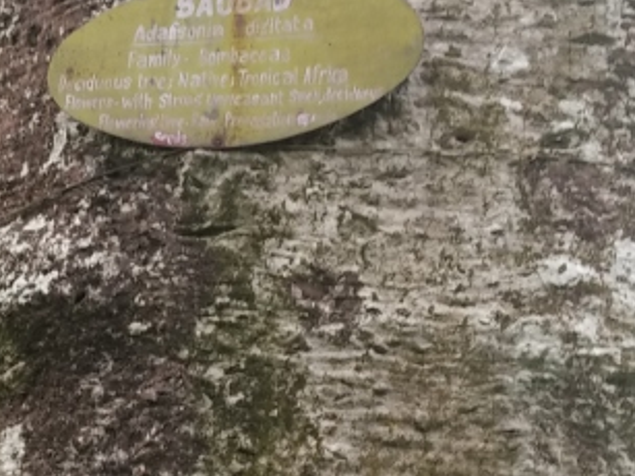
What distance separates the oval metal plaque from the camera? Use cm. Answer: 159
